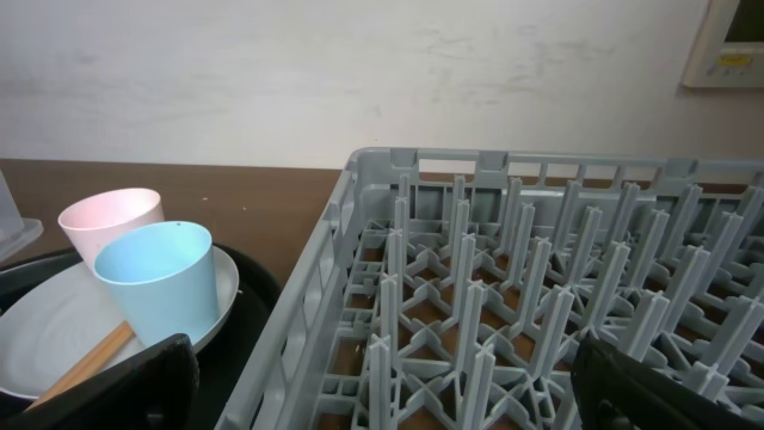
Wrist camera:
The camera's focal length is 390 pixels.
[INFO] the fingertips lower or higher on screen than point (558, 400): higher
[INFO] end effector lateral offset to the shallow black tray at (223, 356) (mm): 124 left
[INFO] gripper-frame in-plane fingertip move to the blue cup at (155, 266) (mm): 182 left, 97 down
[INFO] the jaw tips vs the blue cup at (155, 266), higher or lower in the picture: lower
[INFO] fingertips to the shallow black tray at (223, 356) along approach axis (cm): 15.9
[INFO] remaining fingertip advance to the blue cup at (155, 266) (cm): 19.2
